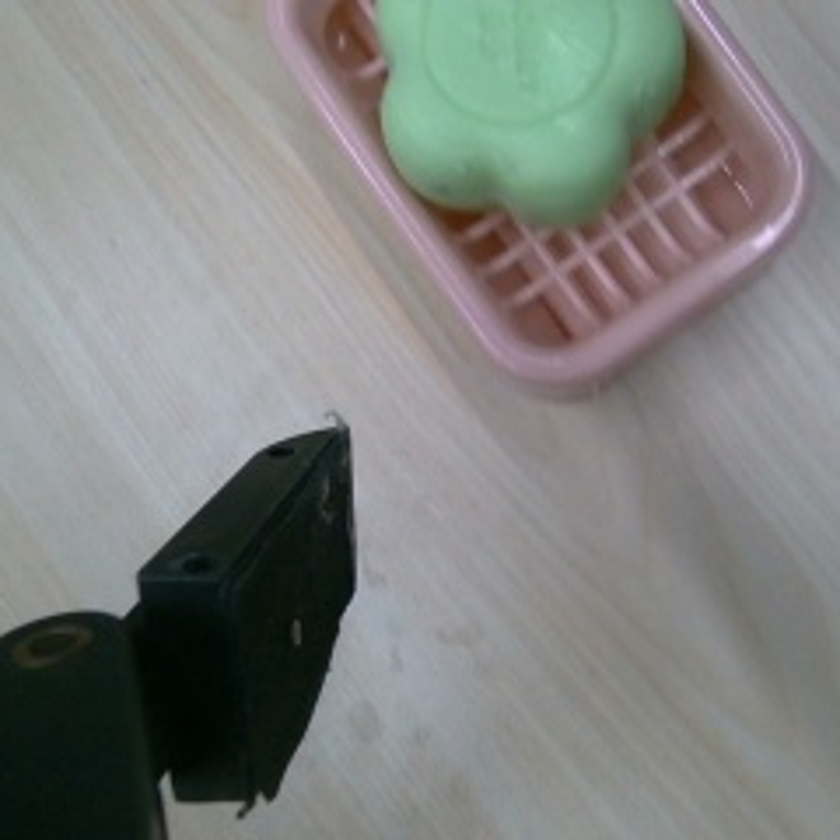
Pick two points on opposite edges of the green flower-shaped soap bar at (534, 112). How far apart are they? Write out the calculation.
True size ≈ 5.8 cm
Edge pixels: (383, 112), (663, 112)
Size in pixels = 663 − 383 = 280 px
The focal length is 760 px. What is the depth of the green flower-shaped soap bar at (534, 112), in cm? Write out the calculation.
Distance = focal length × true size / size in pixels = 760 × 5.8 / 280 = 15.7 cm
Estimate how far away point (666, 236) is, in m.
0.18
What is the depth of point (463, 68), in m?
0.15
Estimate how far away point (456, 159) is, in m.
0.15
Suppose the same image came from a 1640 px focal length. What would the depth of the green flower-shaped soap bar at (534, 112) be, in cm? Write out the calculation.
Distance = focal length × true size / size in pixels = 1640 × 5.8 / 280 = 34.0 cm
